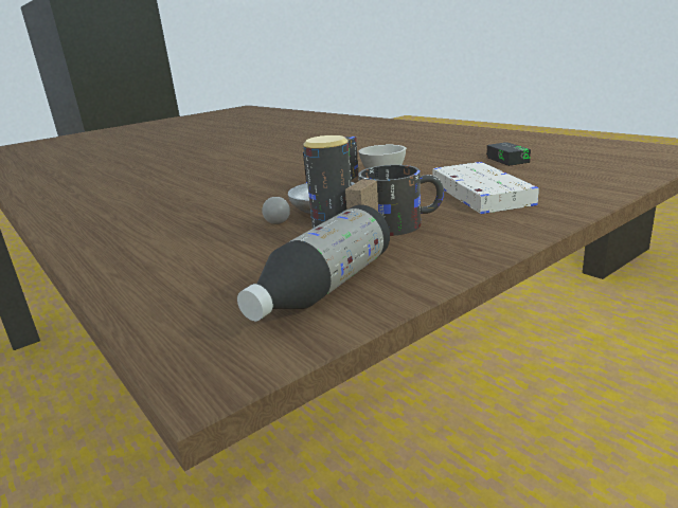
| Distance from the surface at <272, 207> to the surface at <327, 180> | 15.1 cm |
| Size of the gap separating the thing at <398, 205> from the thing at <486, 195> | 5.7 cm |
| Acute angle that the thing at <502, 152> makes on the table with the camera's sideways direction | 75° |
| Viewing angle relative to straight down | 67° |
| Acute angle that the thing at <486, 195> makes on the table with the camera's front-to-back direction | 10° |
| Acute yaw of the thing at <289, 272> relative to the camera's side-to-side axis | 56° |
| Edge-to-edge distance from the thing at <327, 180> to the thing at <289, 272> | 0.6 cm |
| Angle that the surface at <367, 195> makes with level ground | 90° |
